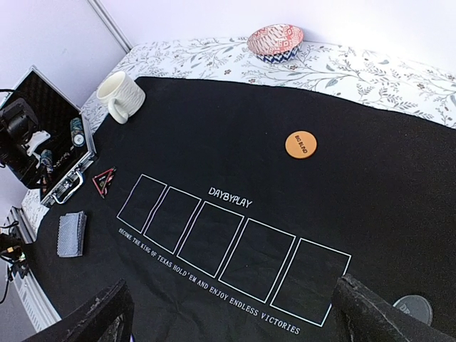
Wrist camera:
Prompt: Is the orange BIG BLIND button near x=301, y=142 positioned to the left or right of the gripper in this frame?
Response: Confirmed: right.

Prompt: if the hand moves 0.1 m straight ahead, does it still fall short of the orange BIG BLIND button near x=301, y=142
True or false?
Response: True

